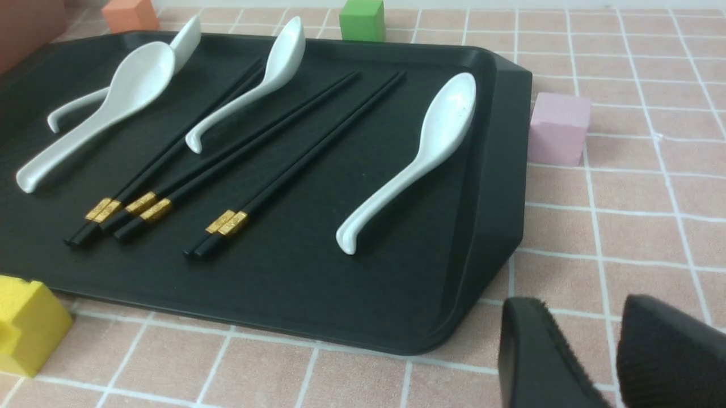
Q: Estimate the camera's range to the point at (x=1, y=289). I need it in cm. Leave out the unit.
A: 26.6
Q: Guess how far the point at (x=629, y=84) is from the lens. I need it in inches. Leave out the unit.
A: 16.6
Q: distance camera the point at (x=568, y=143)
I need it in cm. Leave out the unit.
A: 34.4
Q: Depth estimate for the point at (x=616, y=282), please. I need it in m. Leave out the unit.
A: 0.283
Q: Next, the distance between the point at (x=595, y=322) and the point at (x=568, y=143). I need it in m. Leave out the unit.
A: 0.130
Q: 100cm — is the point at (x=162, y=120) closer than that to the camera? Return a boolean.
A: true
